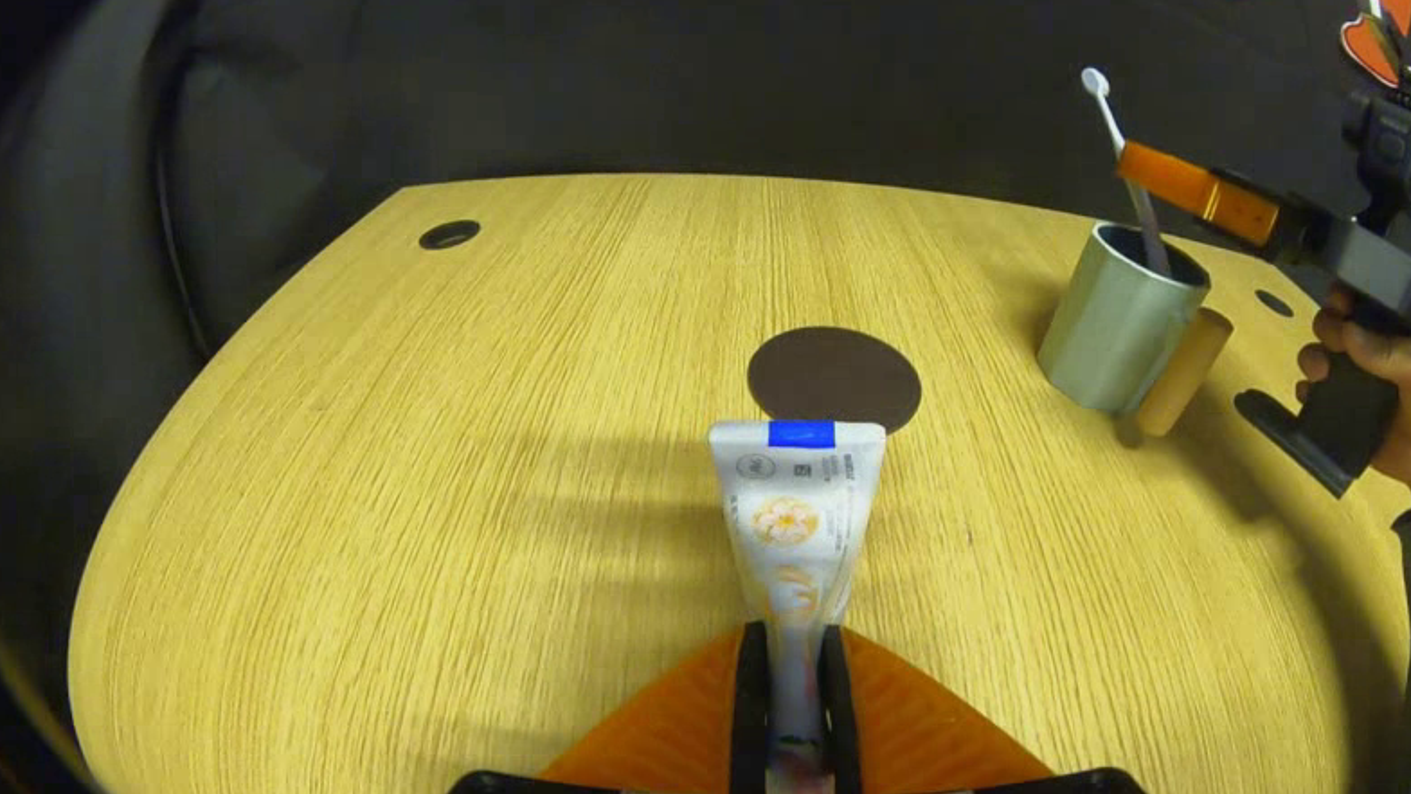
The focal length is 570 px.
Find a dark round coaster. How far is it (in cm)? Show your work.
Pixel: (835, 378)
Endpoints: (749, 367), (921, 386)
Apparent span = √((921 − 749)² + (386 − 367)²) = 173 px
True span ≈ 10.2 cm
Depth = focal length × true span ÷ apparent span = 570 × 10.2 ÷ 173 = 33.6 cm
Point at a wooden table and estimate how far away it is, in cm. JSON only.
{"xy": [396, 519], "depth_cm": 22.2}
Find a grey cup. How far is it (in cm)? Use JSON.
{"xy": [1120, 317], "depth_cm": 29.4}
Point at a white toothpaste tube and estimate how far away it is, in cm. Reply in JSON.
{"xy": [796, 510], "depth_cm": 14.7}
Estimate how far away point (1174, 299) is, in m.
0.268
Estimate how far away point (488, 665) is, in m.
0.178
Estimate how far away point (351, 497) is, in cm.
22.6
